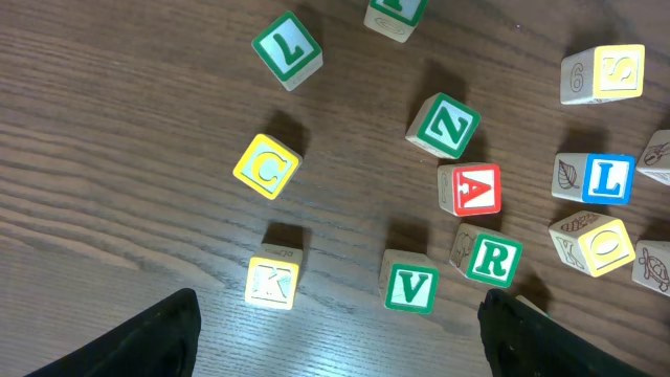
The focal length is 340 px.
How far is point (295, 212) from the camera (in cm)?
23.4
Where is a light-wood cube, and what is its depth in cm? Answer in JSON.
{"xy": [589, 235], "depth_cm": 20.9}
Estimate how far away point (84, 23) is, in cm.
21.8
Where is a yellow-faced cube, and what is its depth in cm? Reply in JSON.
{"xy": [268, 163], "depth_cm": 20.0}
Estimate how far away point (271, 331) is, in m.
0.24
